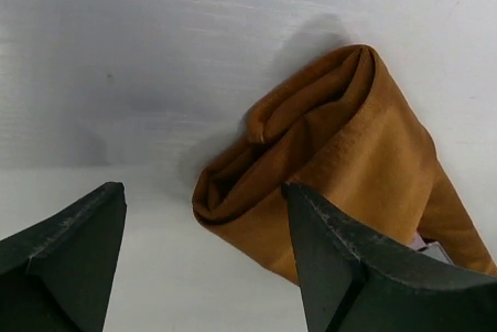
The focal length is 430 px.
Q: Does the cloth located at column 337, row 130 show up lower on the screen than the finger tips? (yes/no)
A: No.
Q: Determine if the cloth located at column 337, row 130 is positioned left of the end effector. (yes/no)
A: no
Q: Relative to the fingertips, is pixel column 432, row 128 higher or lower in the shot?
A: Pixel column 432, row 128 is higher in the shot.
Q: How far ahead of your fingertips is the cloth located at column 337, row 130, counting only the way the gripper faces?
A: Still 0.016 m.
